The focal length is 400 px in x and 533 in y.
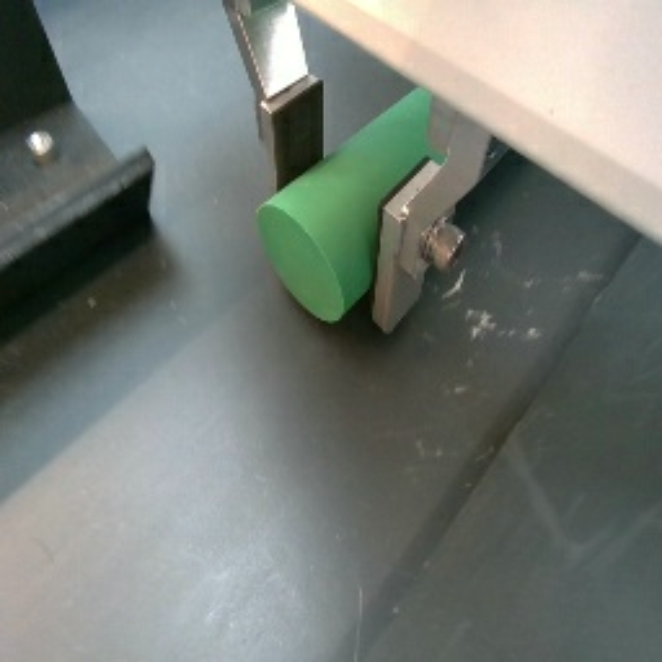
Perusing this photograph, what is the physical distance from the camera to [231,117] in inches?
7.95

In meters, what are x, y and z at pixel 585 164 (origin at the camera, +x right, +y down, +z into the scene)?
(0.041, -0.019, 0.062)

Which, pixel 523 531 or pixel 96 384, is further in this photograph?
pixel 96 384

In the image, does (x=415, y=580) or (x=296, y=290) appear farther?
(x=296, y=290)

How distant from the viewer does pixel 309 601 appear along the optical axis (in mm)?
107

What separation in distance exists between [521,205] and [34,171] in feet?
0.690

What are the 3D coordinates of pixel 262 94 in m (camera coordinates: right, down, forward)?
(-0.019, -0.056, 0.127)

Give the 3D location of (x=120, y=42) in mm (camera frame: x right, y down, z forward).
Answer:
(-119, -127, 234)

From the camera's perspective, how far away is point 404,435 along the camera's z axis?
12.8 cm

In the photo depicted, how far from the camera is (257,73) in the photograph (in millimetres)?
124

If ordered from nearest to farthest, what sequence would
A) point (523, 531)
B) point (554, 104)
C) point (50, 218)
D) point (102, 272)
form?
point (554, 104) → point (523, 531) → point (50, 218) → point (102, 272)

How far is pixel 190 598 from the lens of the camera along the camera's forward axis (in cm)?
10.7

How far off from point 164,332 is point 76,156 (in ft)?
0.279

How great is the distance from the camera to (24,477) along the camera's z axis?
0.121 metres

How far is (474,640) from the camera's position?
0.269ft

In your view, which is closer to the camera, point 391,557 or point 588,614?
point 588,614

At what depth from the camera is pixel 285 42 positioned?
0.416 ft

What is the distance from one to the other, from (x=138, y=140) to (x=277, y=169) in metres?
0.096

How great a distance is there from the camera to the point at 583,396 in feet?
0.367

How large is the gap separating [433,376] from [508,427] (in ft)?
0.086

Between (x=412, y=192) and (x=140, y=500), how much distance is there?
102mm

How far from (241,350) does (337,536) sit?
5.7 centimetres

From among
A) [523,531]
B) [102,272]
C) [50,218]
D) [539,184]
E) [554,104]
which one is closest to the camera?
[554,104]
